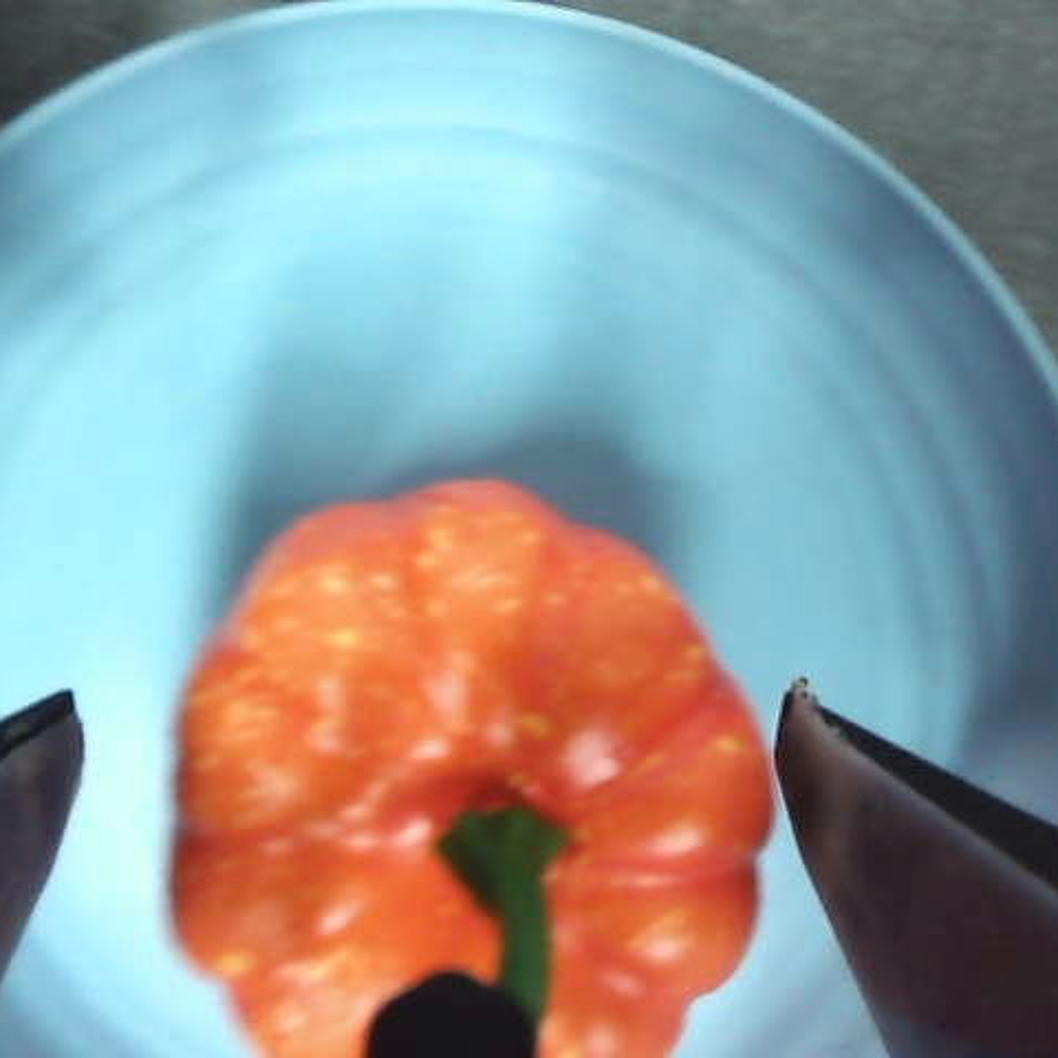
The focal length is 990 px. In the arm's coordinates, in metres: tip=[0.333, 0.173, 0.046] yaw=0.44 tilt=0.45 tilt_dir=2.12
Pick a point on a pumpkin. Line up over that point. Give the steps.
Pumpkin: at (472, 730)
Where the gripper would land: (433, 718)
Error right in the image ~ 0.005 m
Error up in the image ~ 0.001 m
Image right, in the arm's axes = (cos(yaw), sin(yaw)) = (cos(0.44), sin(0.44)) = (0.905, 0.426)
Image up, in the arm's axes = (-sin(yaw), cos(yaw)) = (-0.426, 0.905)
Move = error right * image right + error up * image up = 0.005 * (0.905, 0.426) + 0.001 * (-0.426, 0.905) = (0.004, 0.003) m
Target = tip + move = (0.333, 0.173) + (0.004, 0.003) = (0.337, 0.176) m
Length of the move = sqrt(0.004**2 + 0.003**2) = 0.005 m
Lined up to begin with (within 0.02 m)? 0.005 < 0.02, so yes
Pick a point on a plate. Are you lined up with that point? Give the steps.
Plate: at (375, 289)
Where the gripper would land: (433, 718)
Error right in the image ~ -0.011 m
Error up in the image ~ 0.067 m
Image right, in the arm's axes = (cos(yaw), sin(yaw)) = (cos(0.44), sin(0.44)) = (0.905, 0.426)
Image up, in the arm's axes = (-sin(yaw), cos(yaw)) = (-0.426, 0.905)
Move = error right * image right + error up * image up = -0.011 * (0.905, 0.426) + 0.067 * (-0.426, 0.905) = (-0.038, 0.056) m
Target = tip + move = (0.333, 0.173) + (-0.038, 0.056) = (0.295, 0.229) m
Length of the move = sqrt((-0.038)**2 + 0.056**2) = 0.068 m
Lined up (within 0.02 m)? 0.068 >= 0.02, so no
